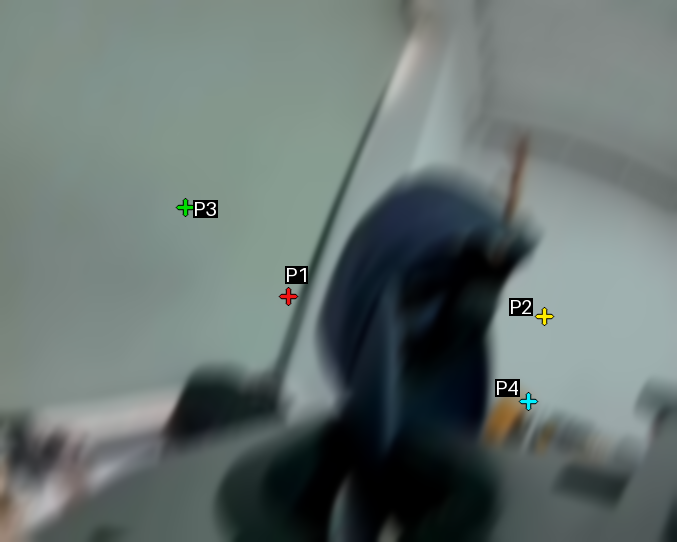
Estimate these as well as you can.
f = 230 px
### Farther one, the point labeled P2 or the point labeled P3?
point labeled P2

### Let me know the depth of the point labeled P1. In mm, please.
838

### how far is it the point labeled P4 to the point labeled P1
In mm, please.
1672

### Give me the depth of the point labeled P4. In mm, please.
1081

